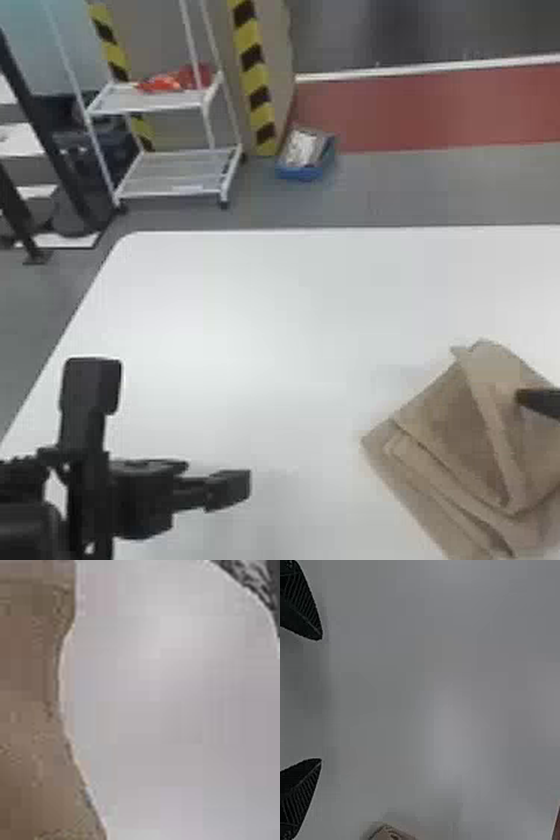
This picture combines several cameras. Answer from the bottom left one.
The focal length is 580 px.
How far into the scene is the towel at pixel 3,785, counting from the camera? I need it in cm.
29.6 cm.
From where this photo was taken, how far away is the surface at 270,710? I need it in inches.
25.0 in.
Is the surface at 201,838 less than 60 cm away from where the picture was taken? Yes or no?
Yes.
